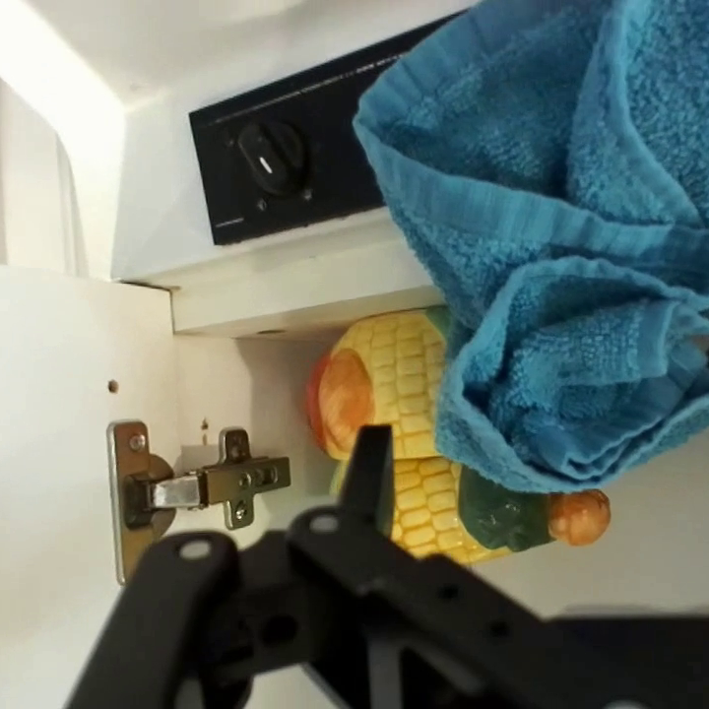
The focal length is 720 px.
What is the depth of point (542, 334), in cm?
21.8
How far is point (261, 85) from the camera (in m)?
0.261
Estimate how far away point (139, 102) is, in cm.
29.0
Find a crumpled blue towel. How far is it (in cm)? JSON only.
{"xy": [549, 237], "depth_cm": 20.4}
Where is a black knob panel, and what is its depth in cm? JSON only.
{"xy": [285, 158], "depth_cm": 25.4}
